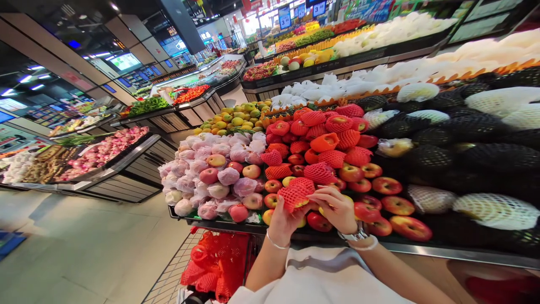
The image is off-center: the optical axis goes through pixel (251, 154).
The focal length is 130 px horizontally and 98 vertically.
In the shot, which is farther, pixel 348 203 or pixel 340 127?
pixel 340 127

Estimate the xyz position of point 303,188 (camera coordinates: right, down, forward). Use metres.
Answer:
(0.123, 0.108, 0.316)

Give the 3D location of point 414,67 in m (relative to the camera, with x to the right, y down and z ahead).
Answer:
(0.854, -0.602, 0.697)

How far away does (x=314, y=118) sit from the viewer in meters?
0.52

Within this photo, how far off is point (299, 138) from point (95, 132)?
25.430 feet

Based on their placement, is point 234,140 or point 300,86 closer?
point 234,140

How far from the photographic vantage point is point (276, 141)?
0.65m

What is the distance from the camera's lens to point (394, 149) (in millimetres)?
432

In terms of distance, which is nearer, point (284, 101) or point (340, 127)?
point (340, 127)

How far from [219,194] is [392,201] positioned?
565 mm

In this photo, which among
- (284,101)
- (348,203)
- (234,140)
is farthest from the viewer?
(284,101)

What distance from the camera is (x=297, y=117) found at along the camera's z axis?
0.60 meters

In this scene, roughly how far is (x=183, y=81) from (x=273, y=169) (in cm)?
650.3

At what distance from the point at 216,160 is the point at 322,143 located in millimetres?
445

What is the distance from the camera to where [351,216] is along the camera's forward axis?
0.26 m

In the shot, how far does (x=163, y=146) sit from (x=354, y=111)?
8.175ft

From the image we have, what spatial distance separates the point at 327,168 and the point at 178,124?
4008mm

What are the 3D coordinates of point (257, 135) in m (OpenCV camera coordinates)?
(0.027, -0.125, 0.664)

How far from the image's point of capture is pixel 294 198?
0.30 metres

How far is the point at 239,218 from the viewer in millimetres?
495

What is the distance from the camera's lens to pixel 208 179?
55.1 centimetres

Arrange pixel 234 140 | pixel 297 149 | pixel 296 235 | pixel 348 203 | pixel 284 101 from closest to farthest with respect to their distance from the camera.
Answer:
1. pixel 348 203
2. pixel 296 235
3. pixel 297 149
4. pixel 234 140
5. pixel 284 101

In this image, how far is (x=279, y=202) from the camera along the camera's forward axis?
0.31 meters
